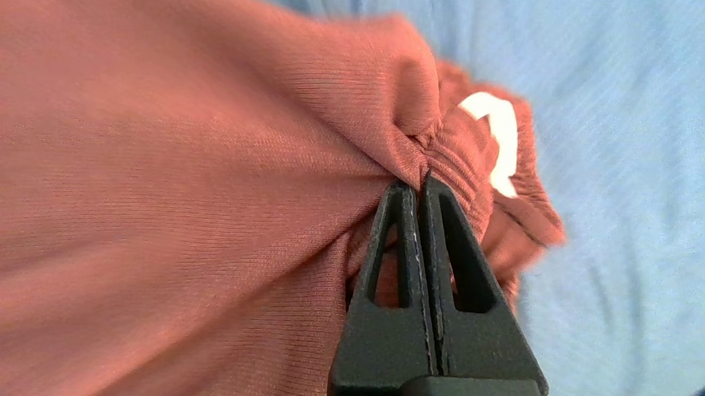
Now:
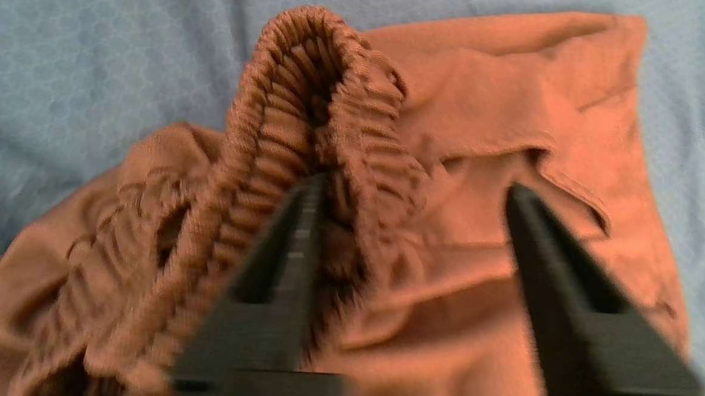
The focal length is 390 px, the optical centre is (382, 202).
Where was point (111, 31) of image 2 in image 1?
out of view
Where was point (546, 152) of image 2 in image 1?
out of view
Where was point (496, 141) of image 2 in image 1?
out of view
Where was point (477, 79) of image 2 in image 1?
out of view
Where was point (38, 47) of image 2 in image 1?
out of view
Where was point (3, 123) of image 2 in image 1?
out of view
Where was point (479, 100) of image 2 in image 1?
out of view
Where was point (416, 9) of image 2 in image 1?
out of view
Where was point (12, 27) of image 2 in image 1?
out of view
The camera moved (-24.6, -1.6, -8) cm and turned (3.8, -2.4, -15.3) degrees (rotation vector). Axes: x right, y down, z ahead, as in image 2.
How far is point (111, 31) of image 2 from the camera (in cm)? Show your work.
Match in image 1: out of view, so can't triangulate
Depth ≈ 15.8 cm
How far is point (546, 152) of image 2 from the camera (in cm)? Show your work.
Match in image 1: out of view, so can't triangulate
Depth ≈ 20.5 cm
